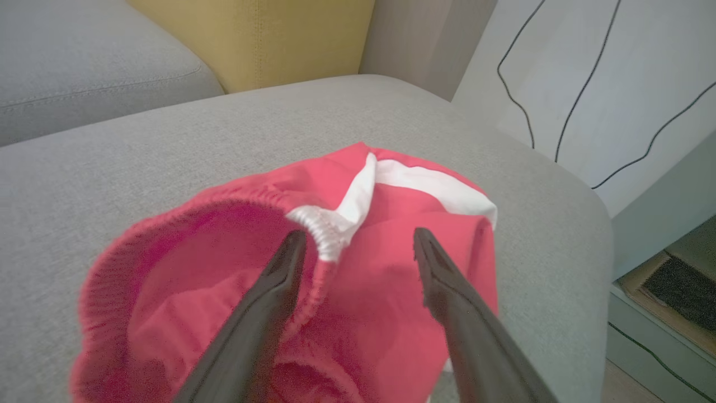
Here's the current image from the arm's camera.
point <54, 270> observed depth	14.1 cm.
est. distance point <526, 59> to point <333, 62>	47.1 cm.
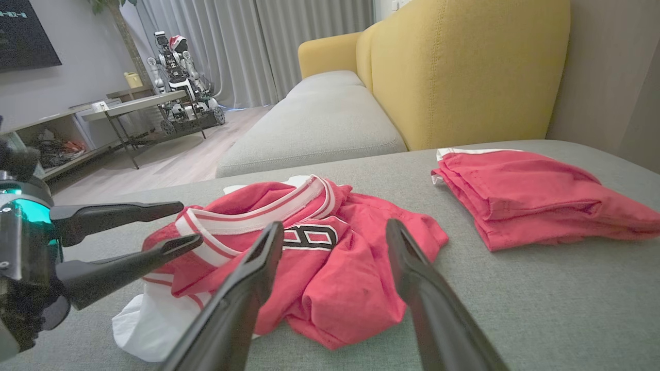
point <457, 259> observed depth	24.5 cm.
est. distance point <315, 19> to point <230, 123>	178.1 cm.
